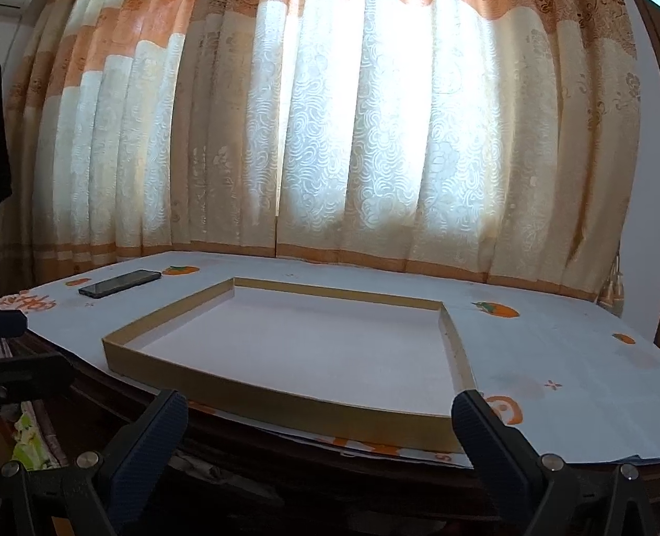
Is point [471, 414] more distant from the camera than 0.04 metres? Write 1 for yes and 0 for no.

1

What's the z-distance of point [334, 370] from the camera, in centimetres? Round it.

26

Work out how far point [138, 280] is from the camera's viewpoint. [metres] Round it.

0.46

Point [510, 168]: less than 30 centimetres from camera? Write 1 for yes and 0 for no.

0

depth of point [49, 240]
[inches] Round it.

35

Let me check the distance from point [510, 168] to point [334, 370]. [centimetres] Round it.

50

